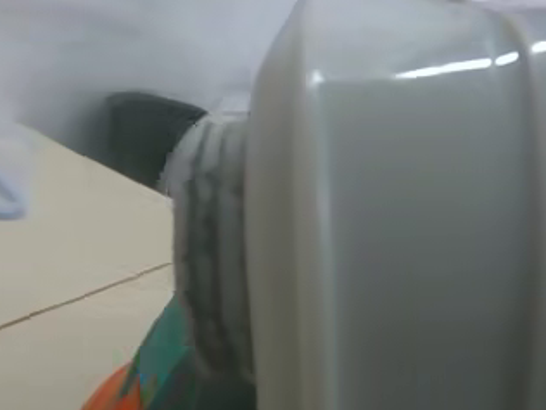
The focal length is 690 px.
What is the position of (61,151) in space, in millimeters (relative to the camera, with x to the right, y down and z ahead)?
(-242, -61, 799)

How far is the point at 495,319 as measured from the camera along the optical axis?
0.196 ft

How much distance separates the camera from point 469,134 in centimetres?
6.2

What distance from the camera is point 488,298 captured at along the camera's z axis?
5.9cm

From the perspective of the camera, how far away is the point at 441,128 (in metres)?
0.062

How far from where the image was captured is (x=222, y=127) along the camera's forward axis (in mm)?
70

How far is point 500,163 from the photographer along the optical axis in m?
0.061

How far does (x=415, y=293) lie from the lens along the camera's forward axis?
60 millimetres

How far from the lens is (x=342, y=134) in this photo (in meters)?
0.061

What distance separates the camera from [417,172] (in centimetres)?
6.1
